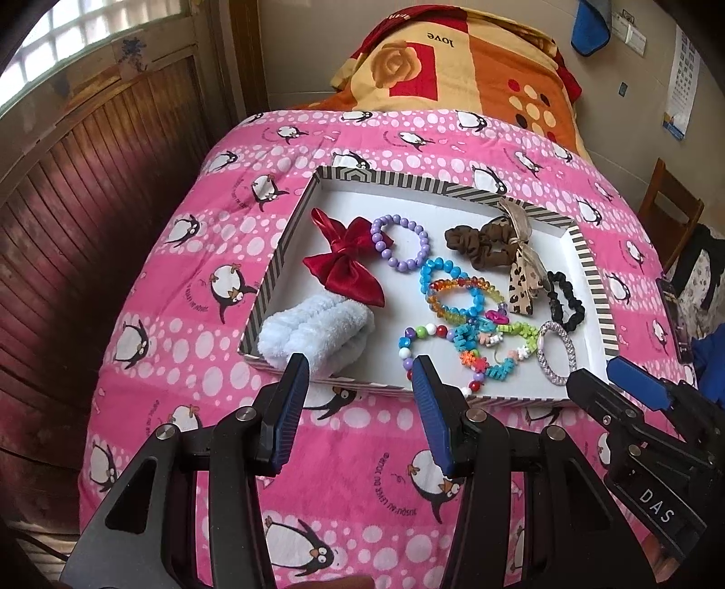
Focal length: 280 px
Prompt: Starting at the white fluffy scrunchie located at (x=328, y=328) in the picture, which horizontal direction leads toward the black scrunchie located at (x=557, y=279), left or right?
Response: Right.

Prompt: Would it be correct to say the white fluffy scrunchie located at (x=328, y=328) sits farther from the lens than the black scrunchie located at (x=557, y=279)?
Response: No.

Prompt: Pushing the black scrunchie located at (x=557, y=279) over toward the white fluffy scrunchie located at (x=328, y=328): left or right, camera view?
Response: Left.

